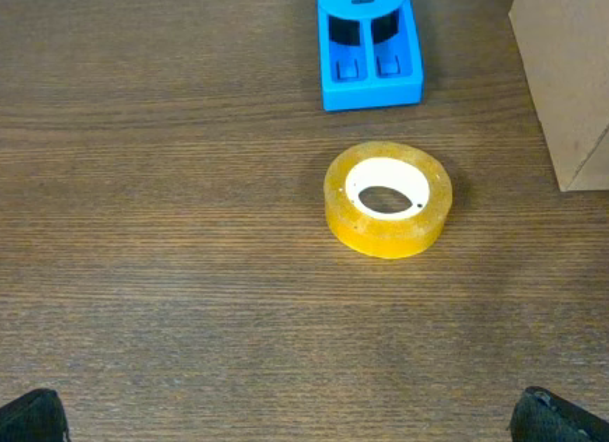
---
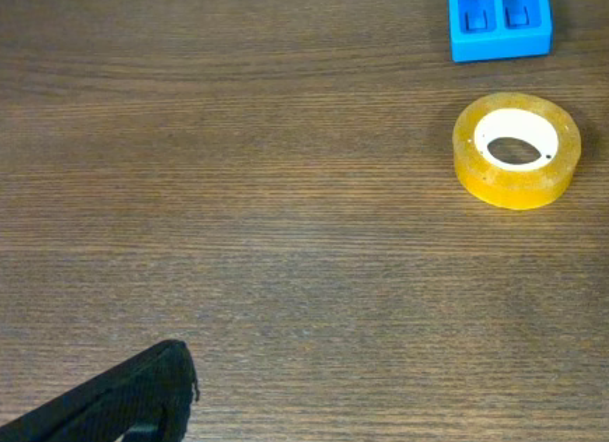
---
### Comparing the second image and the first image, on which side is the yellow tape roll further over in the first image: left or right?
Left.

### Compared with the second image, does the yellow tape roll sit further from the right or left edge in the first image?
Right.

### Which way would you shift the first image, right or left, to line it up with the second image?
Right.

